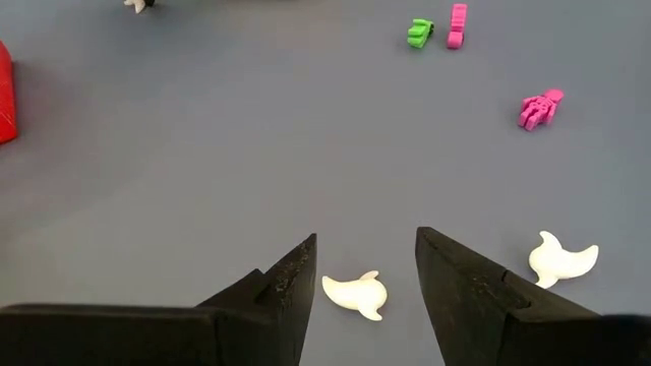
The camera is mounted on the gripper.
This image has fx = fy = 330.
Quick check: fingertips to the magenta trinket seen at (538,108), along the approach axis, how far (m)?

0.112 meters

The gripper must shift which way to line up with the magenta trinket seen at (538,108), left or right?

Right

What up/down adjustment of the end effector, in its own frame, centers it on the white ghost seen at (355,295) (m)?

Down 0.042 meters

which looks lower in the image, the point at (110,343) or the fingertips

The point at (110,343)

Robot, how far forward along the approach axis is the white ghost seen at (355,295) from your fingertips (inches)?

1.0 inches

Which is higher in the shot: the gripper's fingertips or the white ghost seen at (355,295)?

The gripper's fingertips

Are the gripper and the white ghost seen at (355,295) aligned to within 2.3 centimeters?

No

